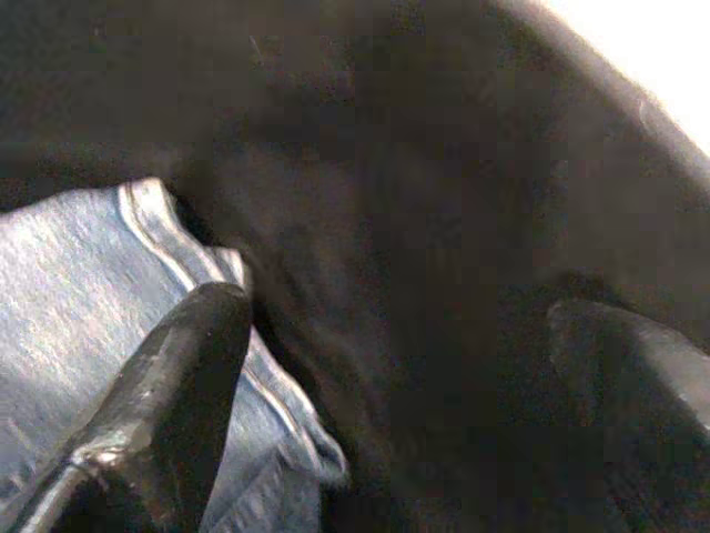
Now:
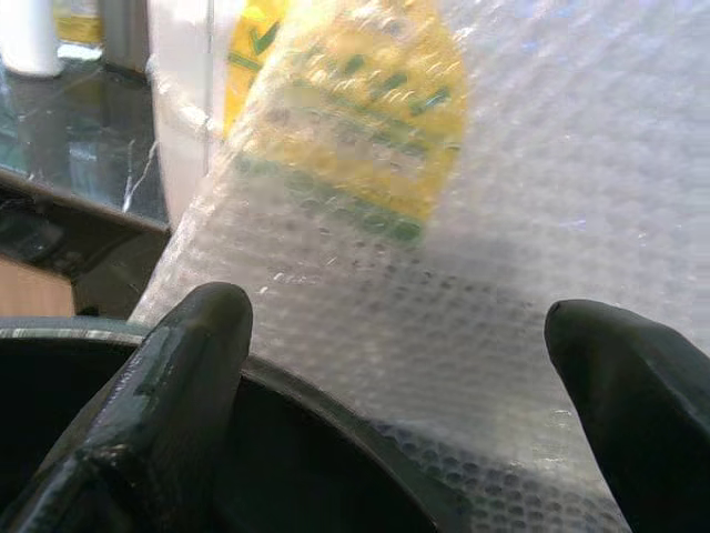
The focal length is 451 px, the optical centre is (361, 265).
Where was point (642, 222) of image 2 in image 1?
out of view
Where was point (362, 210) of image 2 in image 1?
out of view
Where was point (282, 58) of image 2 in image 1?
out of view
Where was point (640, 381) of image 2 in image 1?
on the gripper
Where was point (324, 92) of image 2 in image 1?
out of view
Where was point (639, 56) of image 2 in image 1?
out of view
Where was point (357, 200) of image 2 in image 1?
out of view
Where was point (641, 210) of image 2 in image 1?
out of view
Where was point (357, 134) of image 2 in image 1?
out of view
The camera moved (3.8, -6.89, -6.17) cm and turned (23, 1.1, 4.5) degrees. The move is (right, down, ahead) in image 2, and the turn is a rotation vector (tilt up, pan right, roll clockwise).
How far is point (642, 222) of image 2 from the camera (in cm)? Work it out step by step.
In image 1: out of view, so can't triangulate
Estimated depth ≈ 13.1 cm
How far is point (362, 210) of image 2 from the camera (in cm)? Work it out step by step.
In image 1: out of view, so can't triangulate
Estimated depth ≈ 14.1 cm
